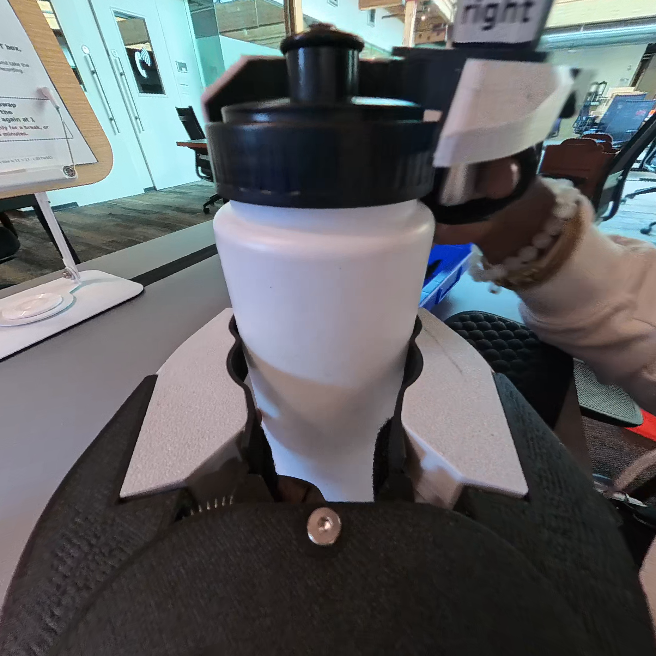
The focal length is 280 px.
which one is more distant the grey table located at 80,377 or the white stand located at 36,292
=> white stand
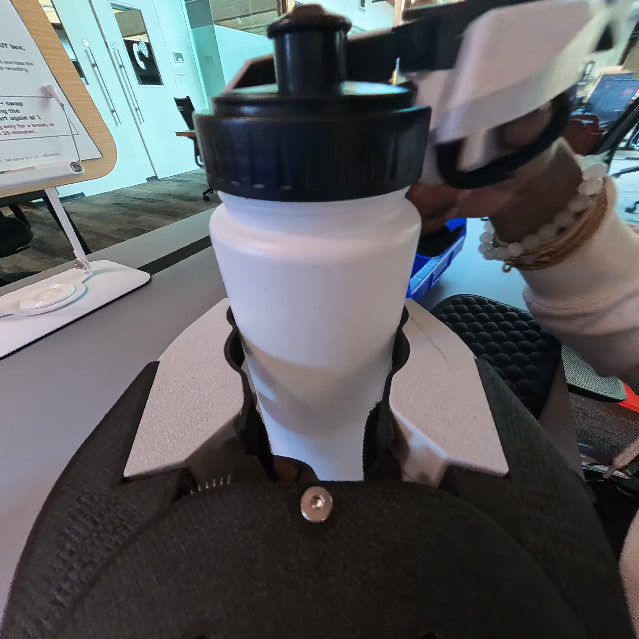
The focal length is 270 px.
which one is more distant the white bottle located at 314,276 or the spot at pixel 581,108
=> spot at pixel 581,108
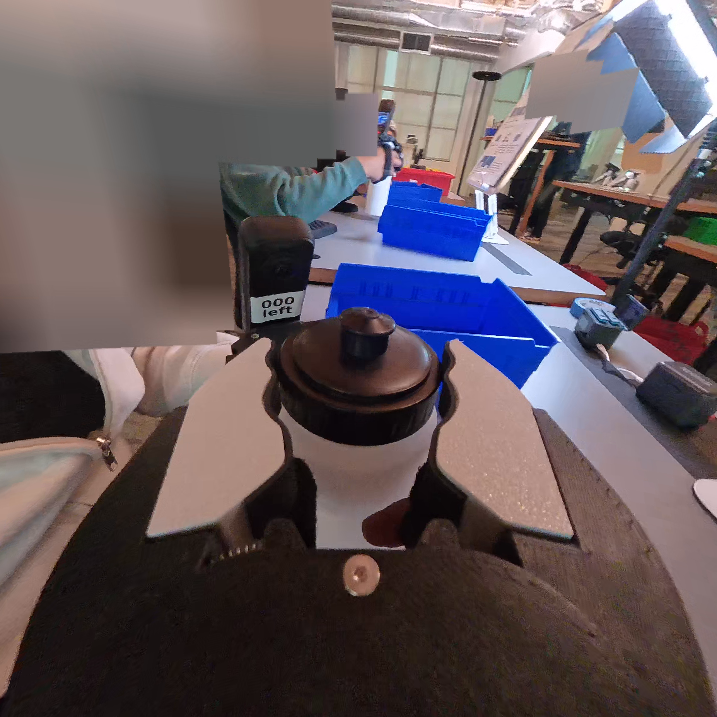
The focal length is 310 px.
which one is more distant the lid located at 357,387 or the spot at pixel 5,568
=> spot at pixel 5,568
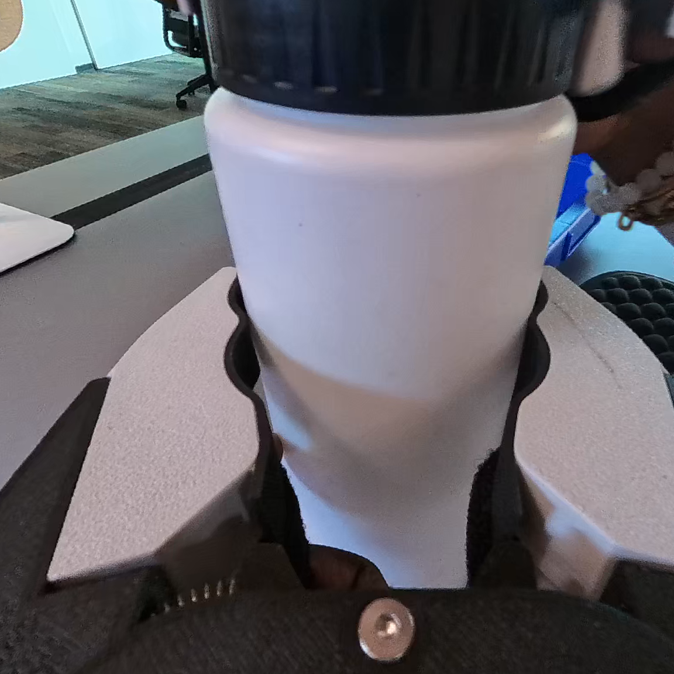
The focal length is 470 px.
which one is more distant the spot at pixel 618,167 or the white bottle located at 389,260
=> spot at pixel 618,167
